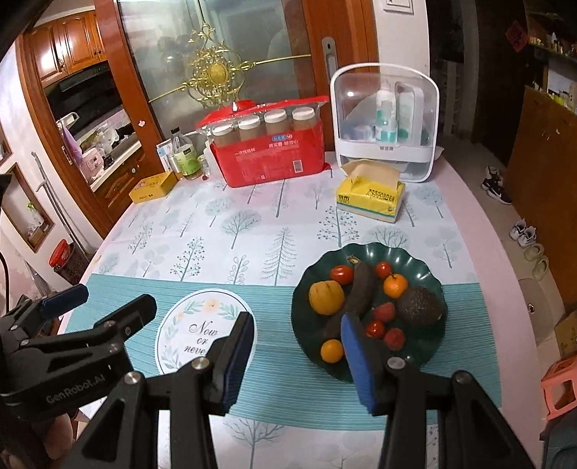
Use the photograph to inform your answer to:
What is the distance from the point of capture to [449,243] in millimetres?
396

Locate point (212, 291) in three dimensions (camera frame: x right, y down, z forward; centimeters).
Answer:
(-14.5, 10.6, 42.2)

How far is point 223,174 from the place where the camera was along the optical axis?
2.087 ft

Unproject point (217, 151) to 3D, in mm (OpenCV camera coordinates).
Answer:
(-181, -214, 565)

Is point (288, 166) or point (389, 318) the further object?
point (288, 166)

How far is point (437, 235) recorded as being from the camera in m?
0.41

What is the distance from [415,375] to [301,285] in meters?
0.31

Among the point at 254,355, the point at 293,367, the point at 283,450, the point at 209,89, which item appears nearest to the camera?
the point at 283,450

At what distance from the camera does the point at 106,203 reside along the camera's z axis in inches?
49.59

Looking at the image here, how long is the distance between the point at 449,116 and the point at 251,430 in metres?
3.42

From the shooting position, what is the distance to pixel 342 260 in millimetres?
397

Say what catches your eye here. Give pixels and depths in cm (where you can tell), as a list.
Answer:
- pink stool (568,381)
- dark green scalloped plate (424,352): 25.3 cm
- blackened banana (358,295): 32.1 cm
- dark avocado (419,306): 27.2 cm
- yellow fruit (326,297): 31.6 cm

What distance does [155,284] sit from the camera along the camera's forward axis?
0.46 metres

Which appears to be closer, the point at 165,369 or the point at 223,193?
the point at 165,369

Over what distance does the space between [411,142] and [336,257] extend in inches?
13.46

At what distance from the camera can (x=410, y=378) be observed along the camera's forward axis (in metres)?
0.06

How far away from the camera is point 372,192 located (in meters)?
0.46

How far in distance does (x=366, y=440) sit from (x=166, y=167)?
97.9cm
